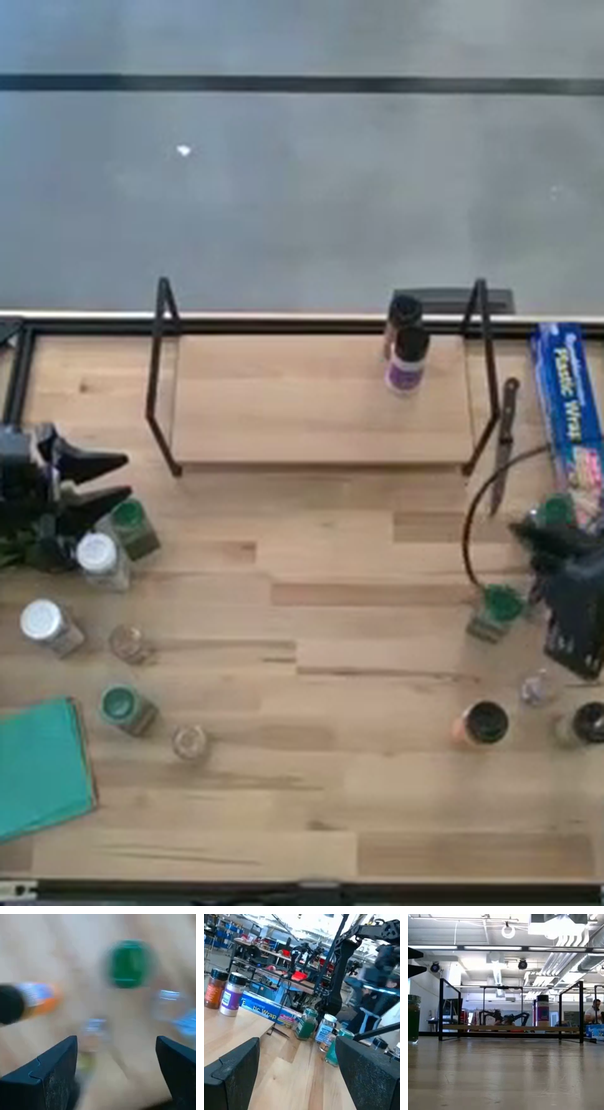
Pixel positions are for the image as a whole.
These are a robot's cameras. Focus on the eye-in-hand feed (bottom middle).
<question>I need the width of the purple label at [231, 994].</question>
<answer>Looks like 1.7 inches.</answer>
<question>Distance of the purple label at [231, 994] from the lens?</question>
<answer>17.8 inches or so.</answer>
